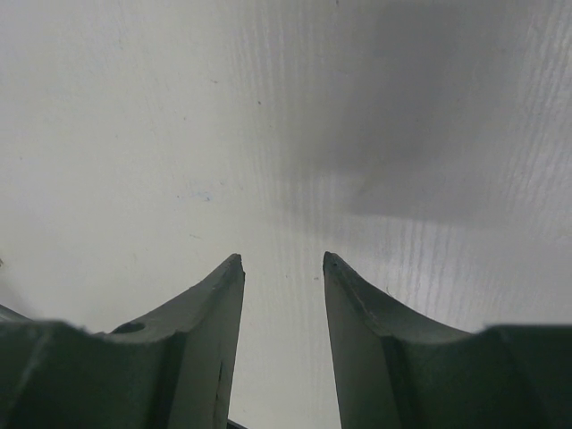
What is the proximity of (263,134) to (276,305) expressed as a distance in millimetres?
119

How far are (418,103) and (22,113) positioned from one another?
0.26 metres

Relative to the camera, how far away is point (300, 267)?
20.0 cm

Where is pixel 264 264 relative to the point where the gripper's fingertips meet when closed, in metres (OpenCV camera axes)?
(-0.013, 0.010, 0.064)

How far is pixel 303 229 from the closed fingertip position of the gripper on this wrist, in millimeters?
37

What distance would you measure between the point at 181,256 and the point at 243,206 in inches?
3.26

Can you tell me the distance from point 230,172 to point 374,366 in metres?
0.14

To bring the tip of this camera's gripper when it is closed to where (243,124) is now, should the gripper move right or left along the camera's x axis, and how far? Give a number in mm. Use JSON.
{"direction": "left", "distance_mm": 19}

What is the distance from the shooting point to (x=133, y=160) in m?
0.21

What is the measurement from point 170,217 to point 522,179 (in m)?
0.19

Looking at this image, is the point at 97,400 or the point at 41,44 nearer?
the point at 97,400

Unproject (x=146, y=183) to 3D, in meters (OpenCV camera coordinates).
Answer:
(-0.090, -0.023, 0.221)

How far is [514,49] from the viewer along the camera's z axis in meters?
0.10

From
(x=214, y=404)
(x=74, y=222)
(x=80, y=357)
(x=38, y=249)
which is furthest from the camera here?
(x=38, y=249)

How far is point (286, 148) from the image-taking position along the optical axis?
160mm

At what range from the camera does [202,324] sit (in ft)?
0.25

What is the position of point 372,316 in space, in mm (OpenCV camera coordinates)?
(20, 23, 81)

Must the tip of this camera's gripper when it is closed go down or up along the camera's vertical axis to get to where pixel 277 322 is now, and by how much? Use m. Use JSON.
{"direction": "down", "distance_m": 0.054}

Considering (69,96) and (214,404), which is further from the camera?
(69,96)

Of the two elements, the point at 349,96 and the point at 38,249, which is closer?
the point at 349,96

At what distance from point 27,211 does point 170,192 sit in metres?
0.21

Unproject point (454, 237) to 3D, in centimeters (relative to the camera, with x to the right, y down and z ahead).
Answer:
(7.1, 0.8, 14.7)

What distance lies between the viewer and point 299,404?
0.967 feet

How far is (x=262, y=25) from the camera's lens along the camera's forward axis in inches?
5.29

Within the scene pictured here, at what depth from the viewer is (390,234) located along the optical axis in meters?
0.16

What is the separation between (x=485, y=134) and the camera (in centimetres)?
12.1

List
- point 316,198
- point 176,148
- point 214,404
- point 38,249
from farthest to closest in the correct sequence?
point 38,249
point 176,148
point 316,198
point 214,404
